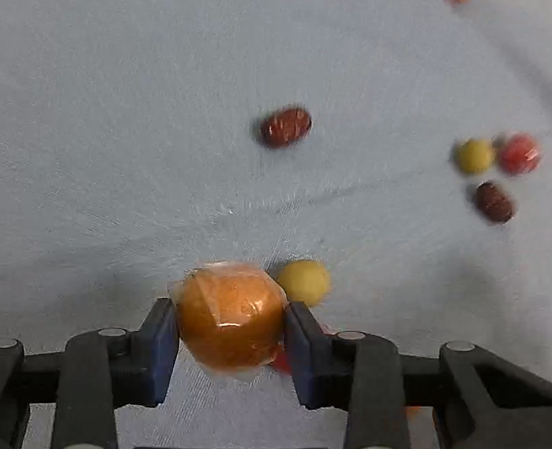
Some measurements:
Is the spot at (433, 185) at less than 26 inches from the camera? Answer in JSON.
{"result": true}

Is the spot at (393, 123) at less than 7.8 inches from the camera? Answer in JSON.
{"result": false}

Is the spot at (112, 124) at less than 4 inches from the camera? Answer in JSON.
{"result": false}

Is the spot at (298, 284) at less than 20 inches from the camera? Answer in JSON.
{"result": true}

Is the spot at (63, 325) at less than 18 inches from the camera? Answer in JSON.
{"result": true}

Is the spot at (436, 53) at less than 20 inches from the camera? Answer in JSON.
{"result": true}

